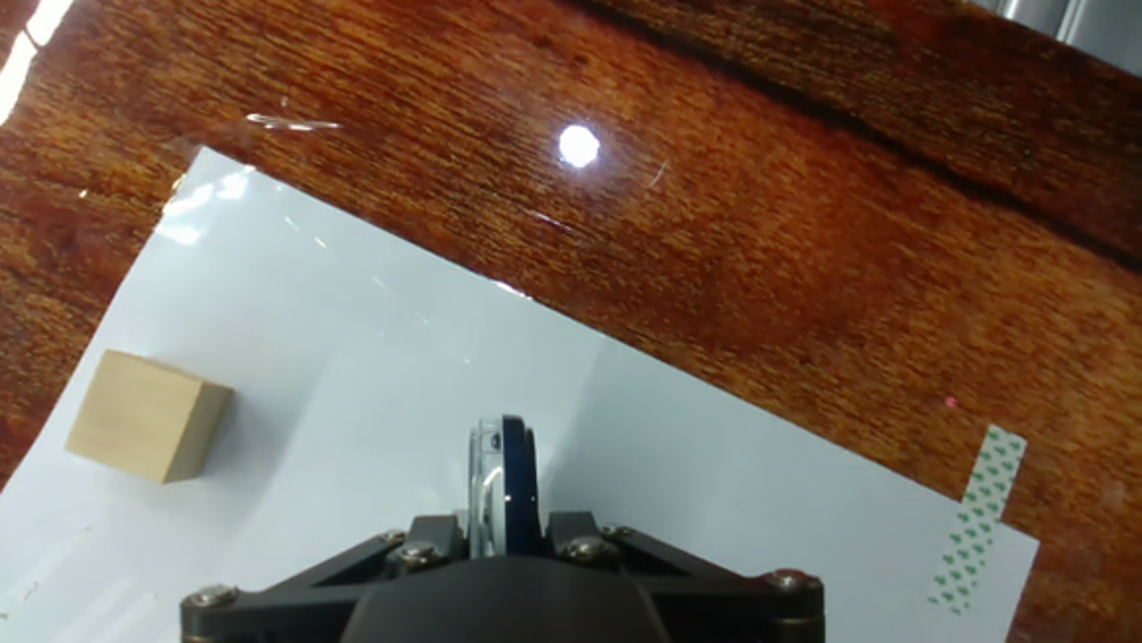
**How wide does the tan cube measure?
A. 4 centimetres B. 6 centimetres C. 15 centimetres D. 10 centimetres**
A. 4 centimetres

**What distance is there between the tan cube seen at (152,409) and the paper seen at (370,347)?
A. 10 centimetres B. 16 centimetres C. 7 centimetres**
C. 7 centimetres

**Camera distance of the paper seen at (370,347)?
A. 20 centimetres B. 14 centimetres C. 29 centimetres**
C. 29 centimetres

